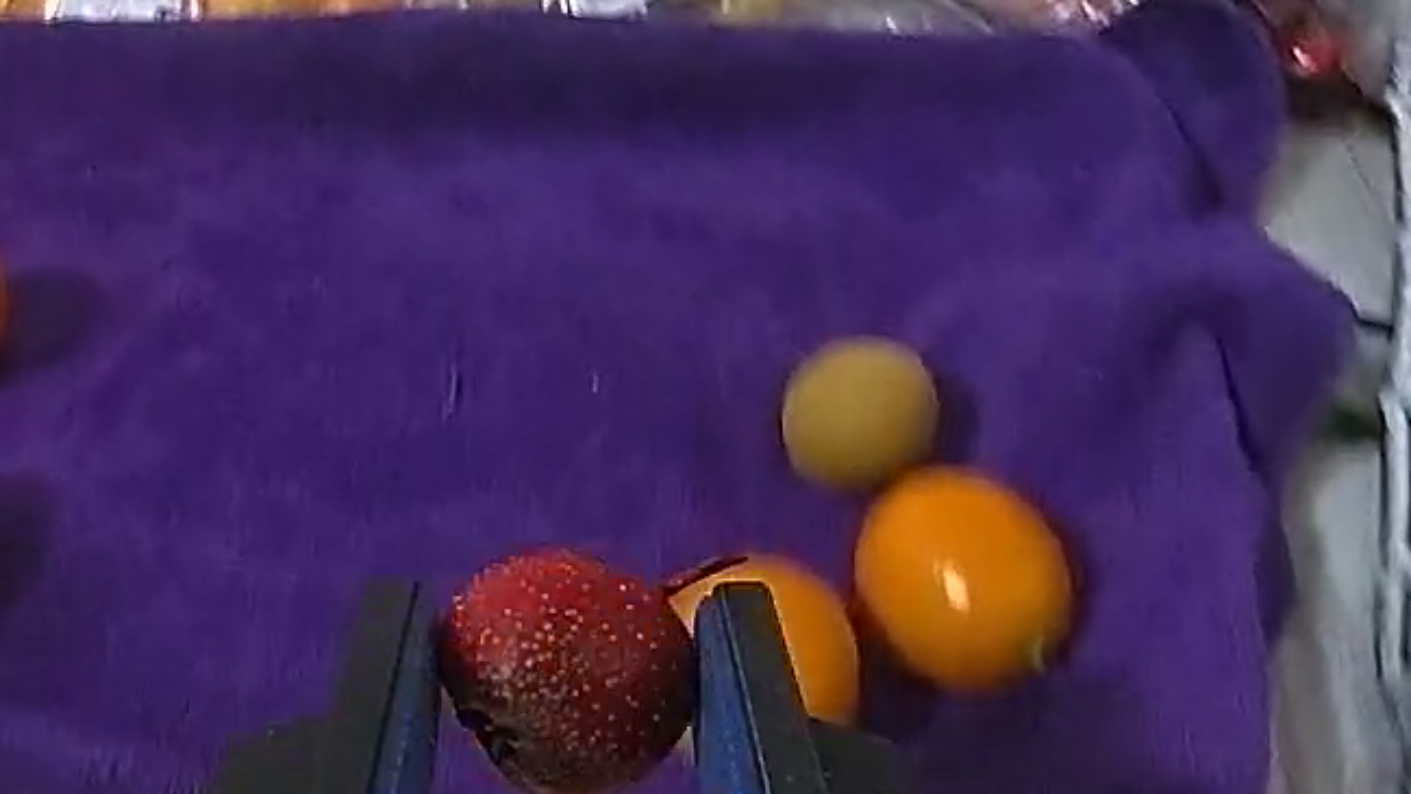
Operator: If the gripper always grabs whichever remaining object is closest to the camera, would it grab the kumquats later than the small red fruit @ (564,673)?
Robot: Yes
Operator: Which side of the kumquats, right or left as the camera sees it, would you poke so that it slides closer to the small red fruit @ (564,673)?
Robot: Right
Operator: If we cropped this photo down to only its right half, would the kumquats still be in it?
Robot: Yes
